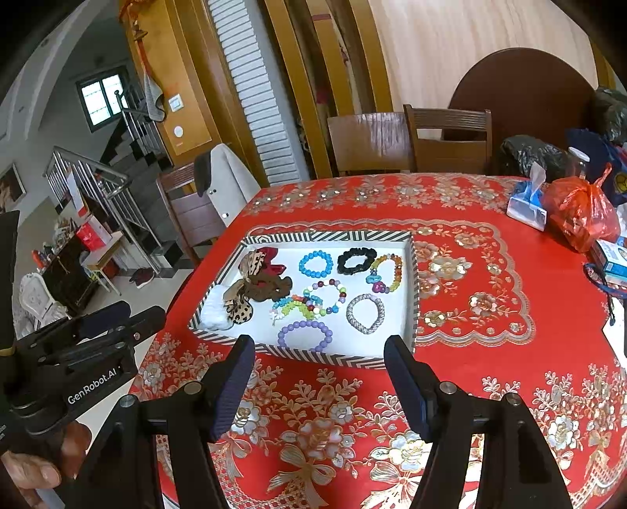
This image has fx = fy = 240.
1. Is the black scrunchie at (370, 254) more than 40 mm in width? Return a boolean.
True
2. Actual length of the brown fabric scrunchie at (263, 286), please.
I'd say 78 mm.
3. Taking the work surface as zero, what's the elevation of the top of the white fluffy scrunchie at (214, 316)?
It reaches 45 mm.
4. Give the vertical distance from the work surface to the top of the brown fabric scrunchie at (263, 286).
Its top is 34 mm up.
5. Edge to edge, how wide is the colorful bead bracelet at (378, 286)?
49 mm or so.
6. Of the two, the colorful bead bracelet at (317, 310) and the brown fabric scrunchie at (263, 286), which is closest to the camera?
The colorful bead bracelet is the nearer one.
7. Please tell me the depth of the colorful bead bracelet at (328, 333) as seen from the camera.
The camera is 316 mm from the colorful bead bracelet at (328, 333).
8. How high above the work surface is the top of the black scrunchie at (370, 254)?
It reaches 20 mm.
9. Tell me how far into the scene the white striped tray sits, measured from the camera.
420 mm, roughly.
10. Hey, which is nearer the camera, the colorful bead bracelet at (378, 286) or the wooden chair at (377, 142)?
Closer: the colorful bead bracelet
